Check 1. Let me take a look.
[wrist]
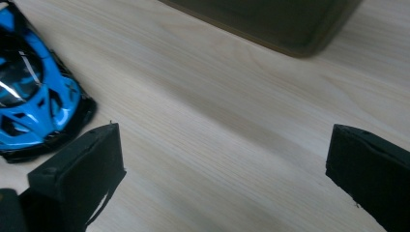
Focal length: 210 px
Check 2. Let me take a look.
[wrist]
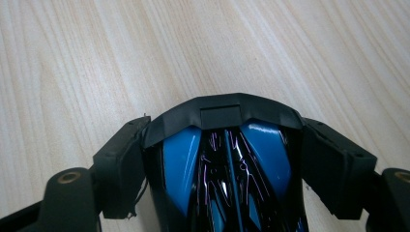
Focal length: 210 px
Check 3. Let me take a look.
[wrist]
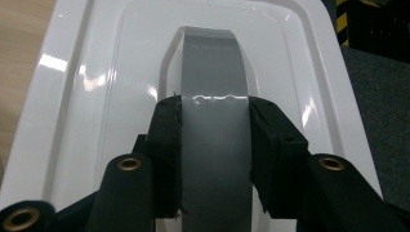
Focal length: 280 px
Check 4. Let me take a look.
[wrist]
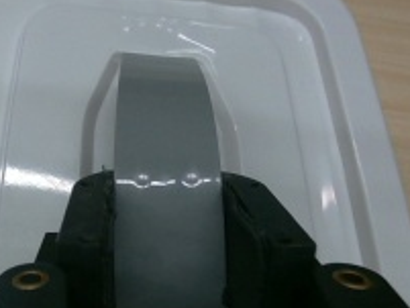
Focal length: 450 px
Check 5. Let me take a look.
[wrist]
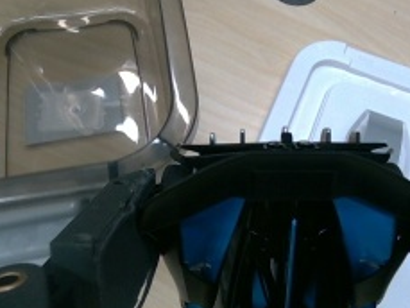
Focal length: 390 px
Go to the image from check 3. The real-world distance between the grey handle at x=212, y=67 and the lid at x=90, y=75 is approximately 0.098 m.
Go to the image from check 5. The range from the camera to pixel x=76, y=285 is 0.068 m.
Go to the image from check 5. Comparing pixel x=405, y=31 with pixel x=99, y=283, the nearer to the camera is pixel x=99, y=283.
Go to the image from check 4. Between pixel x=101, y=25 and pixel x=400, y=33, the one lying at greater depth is pixel x=400, y=33.
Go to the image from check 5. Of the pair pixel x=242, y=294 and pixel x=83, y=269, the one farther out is pixel x=242, y=294.
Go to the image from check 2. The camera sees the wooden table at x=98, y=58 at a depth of 0.124 m.
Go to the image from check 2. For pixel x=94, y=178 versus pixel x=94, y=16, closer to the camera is pixel x=94, y=178.
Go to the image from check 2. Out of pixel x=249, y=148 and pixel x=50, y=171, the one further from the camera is pixel x=50, y=171.
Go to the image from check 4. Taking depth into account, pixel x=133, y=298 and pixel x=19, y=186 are 0.077 m apart.
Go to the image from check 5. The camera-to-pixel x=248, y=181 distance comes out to 0.078 m.
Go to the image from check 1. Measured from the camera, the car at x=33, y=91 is 0.144 m away.
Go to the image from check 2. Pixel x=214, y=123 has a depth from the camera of 0.076 m.
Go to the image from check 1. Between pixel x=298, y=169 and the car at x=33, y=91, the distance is 0.187 m.
